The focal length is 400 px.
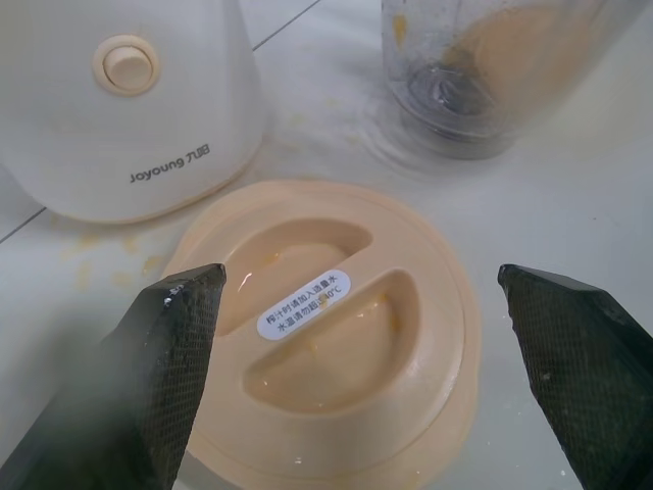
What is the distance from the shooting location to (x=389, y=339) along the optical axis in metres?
0.151

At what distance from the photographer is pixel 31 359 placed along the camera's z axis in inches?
6.29

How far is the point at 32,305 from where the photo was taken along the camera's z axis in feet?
0.570

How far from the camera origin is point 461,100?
198mm

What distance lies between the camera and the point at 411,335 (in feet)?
0.486

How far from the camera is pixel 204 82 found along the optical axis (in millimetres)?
166

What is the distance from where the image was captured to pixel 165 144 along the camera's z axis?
6.82 inches

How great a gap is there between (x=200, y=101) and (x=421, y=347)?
5.24 inches

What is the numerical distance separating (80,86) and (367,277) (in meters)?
0.126

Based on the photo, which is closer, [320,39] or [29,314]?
[29,314]

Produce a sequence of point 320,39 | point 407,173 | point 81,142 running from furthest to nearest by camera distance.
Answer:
1. point 320,39
2. point 407,173
3. point 81,142

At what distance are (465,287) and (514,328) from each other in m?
0.067

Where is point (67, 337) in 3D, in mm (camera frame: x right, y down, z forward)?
(-107, 38, 165)

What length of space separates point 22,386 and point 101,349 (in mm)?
130

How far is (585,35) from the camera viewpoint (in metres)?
0.163

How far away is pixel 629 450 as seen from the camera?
6.0 centimetres

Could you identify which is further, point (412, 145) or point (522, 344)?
point (412, 145)

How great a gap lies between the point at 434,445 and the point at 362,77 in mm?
228

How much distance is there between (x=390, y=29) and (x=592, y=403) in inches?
7.28

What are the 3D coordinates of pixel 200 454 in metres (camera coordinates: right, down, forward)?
(-0.039, 0.065, 0.124)

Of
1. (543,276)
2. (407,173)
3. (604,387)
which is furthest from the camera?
(407,173)

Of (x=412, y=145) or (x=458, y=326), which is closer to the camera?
(x=458, y=326)

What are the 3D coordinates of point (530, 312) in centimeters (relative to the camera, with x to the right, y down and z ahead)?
(4.4, 1.4, 8.6)
